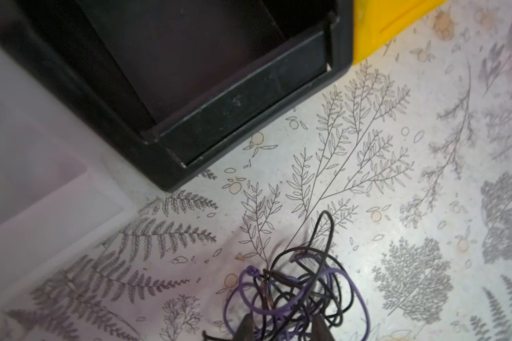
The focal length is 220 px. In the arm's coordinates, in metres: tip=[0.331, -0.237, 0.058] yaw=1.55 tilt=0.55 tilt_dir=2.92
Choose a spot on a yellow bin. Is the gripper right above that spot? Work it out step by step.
Yellow bin: pixel (382, 18)
Where the gripper would land: (278, 288)
Error right in the picture ≈ 0.051 m
Error up in the picture ≈ 0.139 m
Picture right, in the arm's axes = (cos(yaw), sin(yaw)) = (cos(1.55), sin(1.55)) = (0.021, 1.000)
Picture up, in the arm's axes = (-sin(yaw), cos(yaw)) = (-1.000, 0.021)
Move = error right × picture right + error up × picture up = 0.051 × (0.021, 1.000) + 0.139 × (-1.000, 0.021) = (-0.138, 0.054) m
New position = tip + move = (0.331, -0.237) + (-0.138, 0.054) = (0.193, -0.183) m
Length of the move = √((-0.138)² + 0.054²) = 0.148 m
Lined up (within 0.02 m)? 0.148 ≥ 0.02, so no
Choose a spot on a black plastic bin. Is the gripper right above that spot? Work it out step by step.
Black plastic bin: pixel (176, 75)
Where the gripper would land: (278, 288)
Error right in the picture ≈ -0.062 m
Error up in the picture ≈ 0.124 m
Picture right, in the arm's axes = (cos(yaw), sin(yaw)) = (cos(1.55), sin(1.55)) = (0.021, 1.000)
Picture up, in the arm's axes = (-sin(yaw), cos(yaw)) = (-1.000, 0.021)
Move = error right × picture right + error up × picture up = -0.062 × (0.021, 1.000) + 0.124 × (-1.000, 0.021) = (-0.125, -0.059) m
New position = tip + move = (0.331, -0.237) + (-0.125, -0.059) = (0.206, -0.296) m
Length of the move = √((-0.125)² + (-0.059)²) = 0.138 m
Lined up (within 0.02 m)? 0.138 ≥ 0.02, so no
